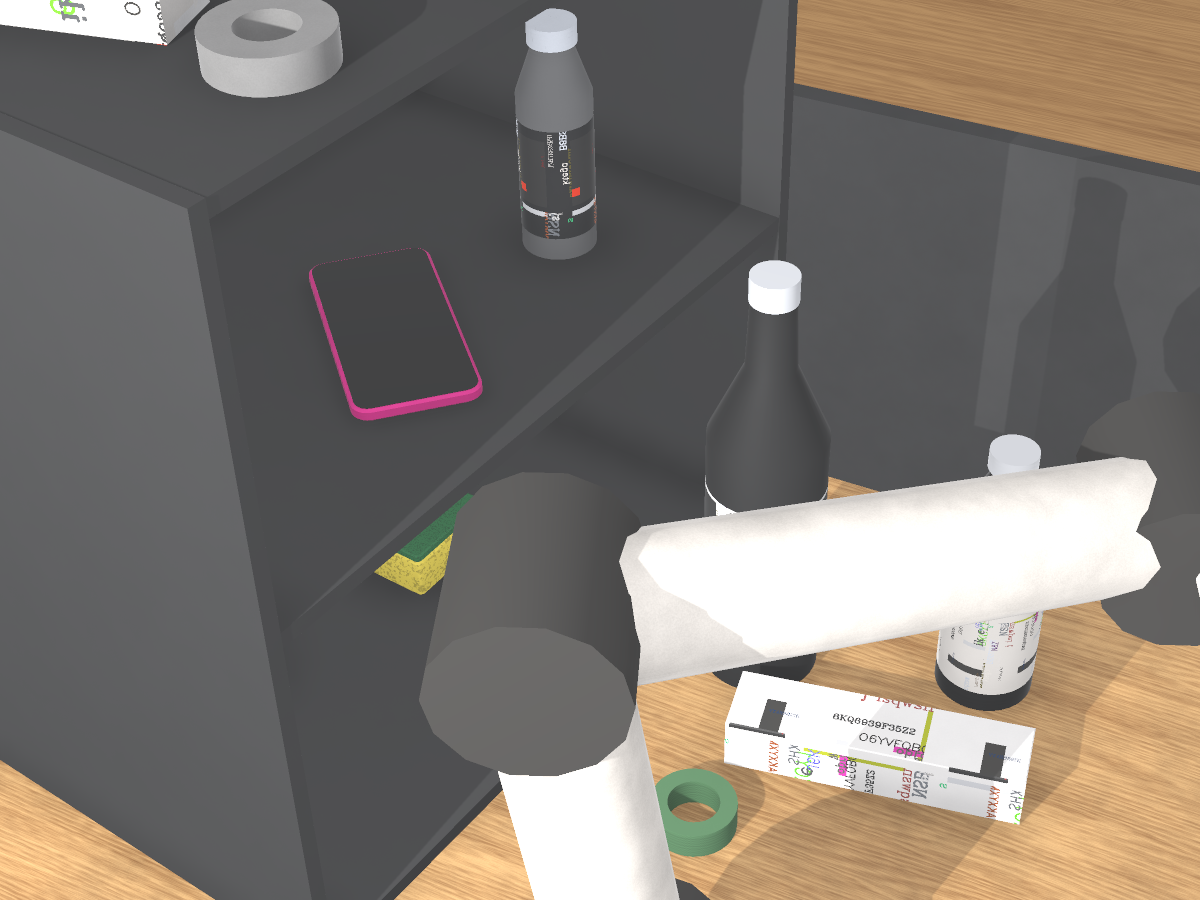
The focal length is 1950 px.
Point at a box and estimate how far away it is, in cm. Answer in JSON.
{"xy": [879, 746], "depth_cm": 118.5}
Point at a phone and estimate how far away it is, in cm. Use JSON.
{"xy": [393, 334], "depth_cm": 113.6}
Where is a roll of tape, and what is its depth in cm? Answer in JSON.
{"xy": [703, 793], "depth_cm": 119.6}
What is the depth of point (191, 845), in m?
1.132
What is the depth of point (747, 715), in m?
1.207
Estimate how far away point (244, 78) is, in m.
0.860
